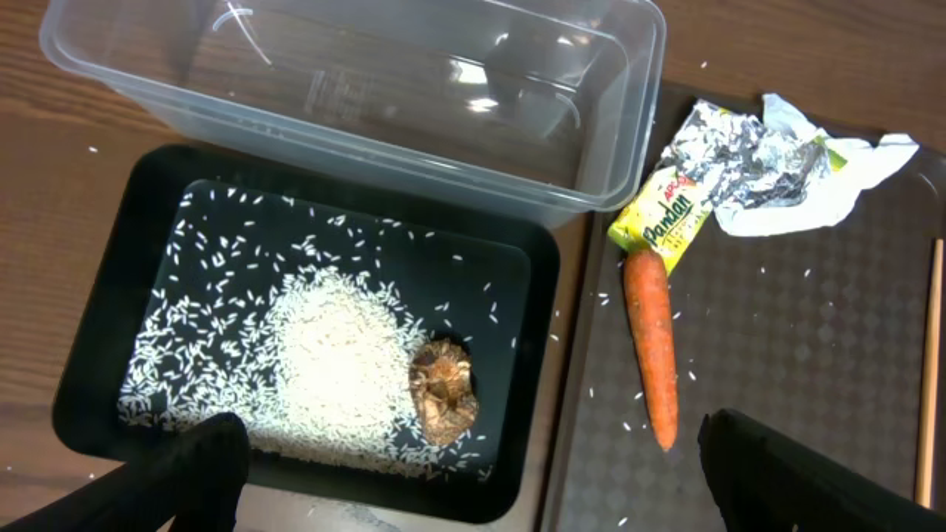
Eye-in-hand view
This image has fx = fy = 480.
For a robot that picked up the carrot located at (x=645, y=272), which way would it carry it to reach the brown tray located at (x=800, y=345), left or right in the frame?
right
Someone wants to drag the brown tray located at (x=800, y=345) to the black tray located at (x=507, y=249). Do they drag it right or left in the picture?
left
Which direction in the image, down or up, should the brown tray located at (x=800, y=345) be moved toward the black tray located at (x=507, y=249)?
up
